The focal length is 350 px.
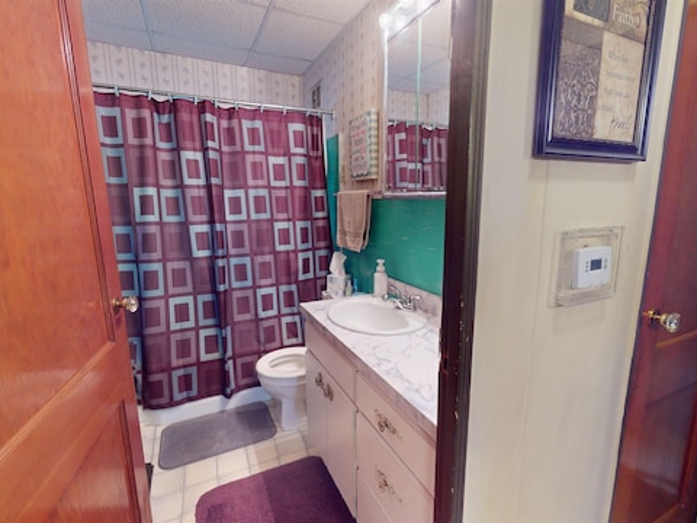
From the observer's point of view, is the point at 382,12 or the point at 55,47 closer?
the point at 55,47

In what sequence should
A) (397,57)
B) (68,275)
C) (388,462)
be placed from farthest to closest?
(397,57)
(388,462)
(68,275)

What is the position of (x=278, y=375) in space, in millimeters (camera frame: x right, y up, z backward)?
(-381, -624, -1930)

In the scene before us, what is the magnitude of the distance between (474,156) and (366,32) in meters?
1.61

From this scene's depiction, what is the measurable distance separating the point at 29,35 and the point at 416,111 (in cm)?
129

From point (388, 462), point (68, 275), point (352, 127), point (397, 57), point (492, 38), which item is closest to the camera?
point (492, 38)

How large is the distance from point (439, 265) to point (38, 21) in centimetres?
137

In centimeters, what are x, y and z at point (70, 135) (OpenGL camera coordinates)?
(-62, 28, -80)

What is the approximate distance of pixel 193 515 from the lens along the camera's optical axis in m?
1.53

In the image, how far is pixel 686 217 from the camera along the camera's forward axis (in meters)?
0.85

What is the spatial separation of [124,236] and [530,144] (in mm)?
2039

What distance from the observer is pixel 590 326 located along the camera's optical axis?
0.79 metres

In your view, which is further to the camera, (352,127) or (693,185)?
(352,127)

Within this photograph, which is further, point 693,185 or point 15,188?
point 693,185

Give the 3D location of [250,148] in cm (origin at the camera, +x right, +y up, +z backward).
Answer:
(-59, 68, -214)

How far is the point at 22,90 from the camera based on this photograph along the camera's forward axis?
65 centimetres

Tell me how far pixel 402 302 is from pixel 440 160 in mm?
669

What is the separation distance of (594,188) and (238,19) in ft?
6.64

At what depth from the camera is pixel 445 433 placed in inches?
27.7

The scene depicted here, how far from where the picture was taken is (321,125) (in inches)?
90.2

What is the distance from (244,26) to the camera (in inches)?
79.2

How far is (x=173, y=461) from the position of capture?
185 cm

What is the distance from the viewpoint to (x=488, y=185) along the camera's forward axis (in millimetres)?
595
